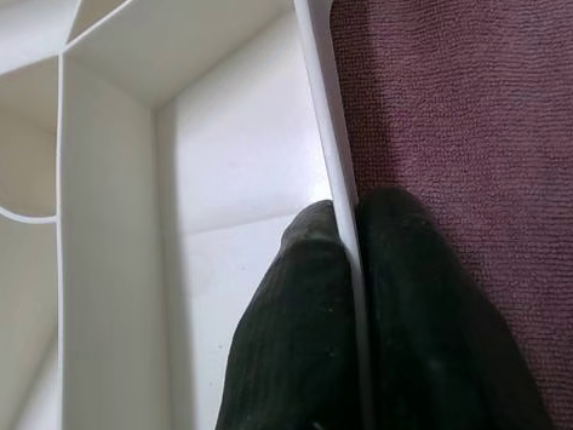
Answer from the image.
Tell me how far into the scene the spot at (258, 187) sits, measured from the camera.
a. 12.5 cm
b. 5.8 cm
a.
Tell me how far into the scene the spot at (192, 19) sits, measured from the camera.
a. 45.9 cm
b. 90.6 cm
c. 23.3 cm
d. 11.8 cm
d.
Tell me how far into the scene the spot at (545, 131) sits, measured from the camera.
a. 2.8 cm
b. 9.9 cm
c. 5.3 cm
b.
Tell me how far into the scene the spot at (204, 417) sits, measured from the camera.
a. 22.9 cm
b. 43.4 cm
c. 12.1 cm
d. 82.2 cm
c.
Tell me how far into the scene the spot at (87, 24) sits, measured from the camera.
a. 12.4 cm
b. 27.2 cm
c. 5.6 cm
a.
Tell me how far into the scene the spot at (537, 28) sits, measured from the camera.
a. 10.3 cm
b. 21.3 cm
a.
